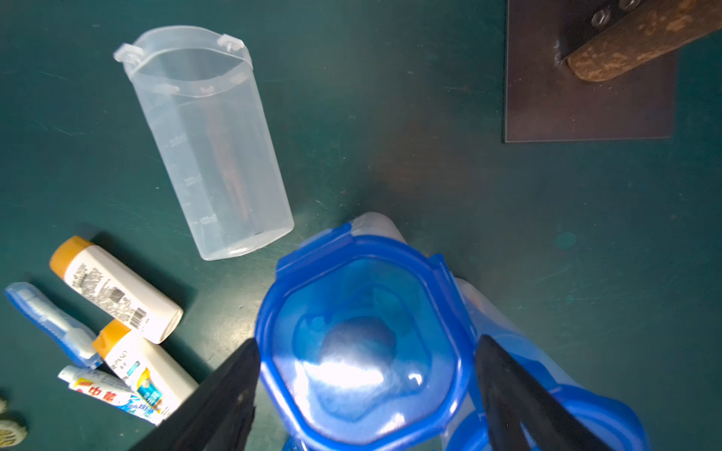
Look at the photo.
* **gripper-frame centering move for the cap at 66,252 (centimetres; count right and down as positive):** (-27.1, 4.7)
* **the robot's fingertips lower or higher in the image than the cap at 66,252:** lower
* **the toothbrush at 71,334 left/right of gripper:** left
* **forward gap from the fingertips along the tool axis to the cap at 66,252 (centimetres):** 12.5
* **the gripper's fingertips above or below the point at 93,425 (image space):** above
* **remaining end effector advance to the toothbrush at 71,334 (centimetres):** 10.7
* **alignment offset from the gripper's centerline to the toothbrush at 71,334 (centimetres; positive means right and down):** (-28.7, 12.6)
